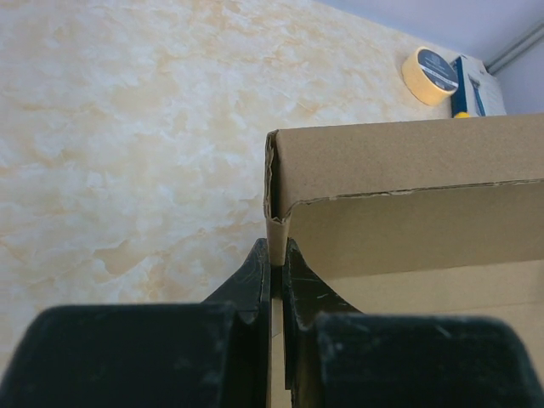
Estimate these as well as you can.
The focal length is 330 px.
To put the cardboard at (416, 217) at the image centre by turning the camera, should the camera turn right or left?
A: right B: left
A
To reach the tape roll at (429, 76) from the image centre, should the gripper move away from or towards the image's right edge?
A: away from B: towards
B
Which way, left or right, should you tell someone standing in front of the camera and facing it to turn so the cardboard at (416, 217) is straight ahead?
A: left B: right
A
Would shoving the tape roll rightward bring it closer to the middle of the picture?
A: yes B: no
B
